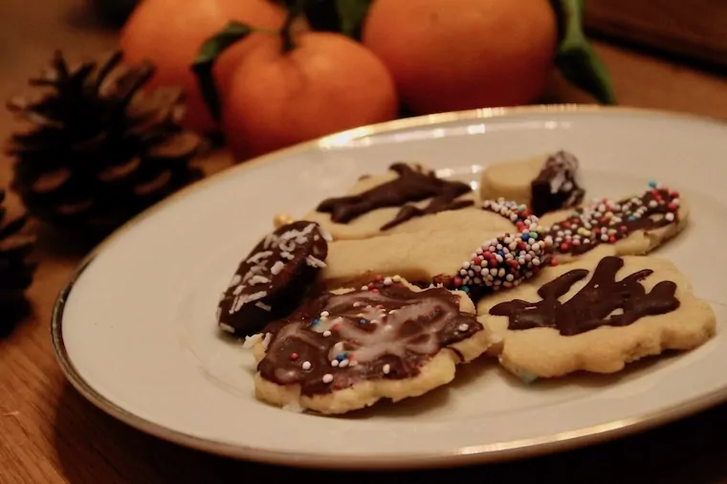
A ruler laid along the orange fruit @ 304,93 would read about 2.5 in.
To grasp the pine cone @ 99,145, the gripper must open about 2.5 in.
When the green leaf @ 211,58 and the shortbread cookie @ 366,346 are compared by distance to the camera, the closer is the shortbread cookie.
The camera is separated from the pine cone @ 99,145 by 16.7 in.
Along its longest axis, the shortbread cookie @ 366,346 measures 2.4 in.
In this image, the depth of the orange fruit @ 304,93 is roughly 17.4 in.
